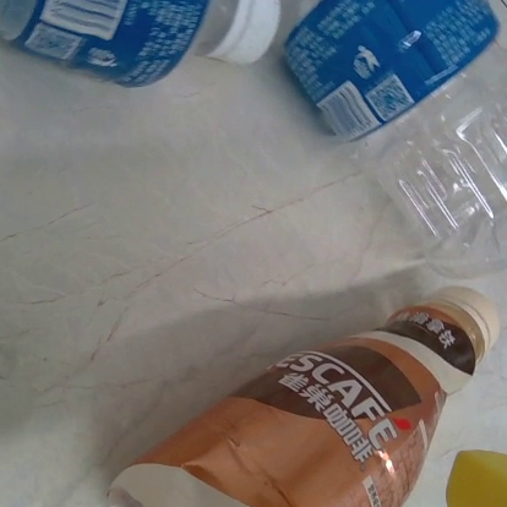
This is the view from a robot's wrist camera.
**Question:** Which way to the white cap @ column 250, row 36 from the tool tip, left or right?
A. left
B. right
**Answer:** B

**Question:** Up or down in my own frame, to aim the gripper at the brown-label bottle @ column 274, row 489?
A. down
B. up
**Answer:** A

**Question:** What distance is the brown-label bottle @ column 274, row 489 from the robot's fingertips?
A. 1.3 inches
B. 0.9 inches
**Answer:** A

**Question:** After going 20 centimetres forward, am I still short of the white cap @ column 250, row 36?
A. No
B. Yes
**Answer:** A

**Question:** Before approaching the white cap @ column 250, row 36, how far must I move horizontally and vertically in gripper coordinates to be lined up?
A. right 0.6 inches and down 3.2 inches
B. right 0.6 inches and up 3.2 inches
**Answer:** B

